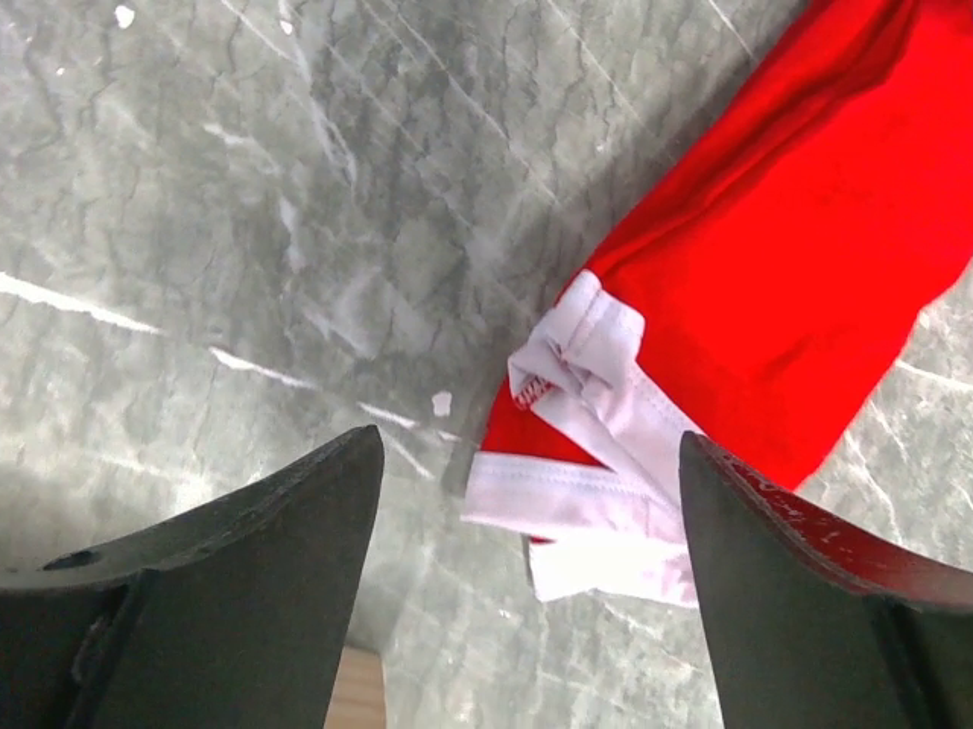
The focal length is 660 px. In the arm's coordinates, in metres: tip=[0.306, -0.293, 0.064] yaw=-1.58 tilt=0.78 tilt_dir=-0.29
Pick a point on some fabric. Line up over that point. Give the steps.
Fabric: at (725, 327)
Going straight down, the gripper lands at: (498, 411)
Gap right in the image ≈ 0.065 m
Gap up in the image ≈ 0.024 m
Image right, in the arm's axes = (cos(yaw), sin(yaw)) = (cos(-1.58), sin(-1.58)) = (-0.009, -1.000)
Image up, in the arm's axes = (-sin(yaw), cos(yaw)) = (1.000, -0.009)
Move = gap right · image right + gap up · image up = 0.065 · (-0.009, -1.000) + 0.024 · (1.000, -0.009) = (0.023, -0.065) m
Goal = tip + move = (0.306, -0.293) + (0.023, -0.065) = (0.329, -0.358) m
Length of the move = √(0.023² + (-0.065)²) = 0.069 m
Lined up before moving (within 0.02 m)? 0.069 ≥ 0.02, so no
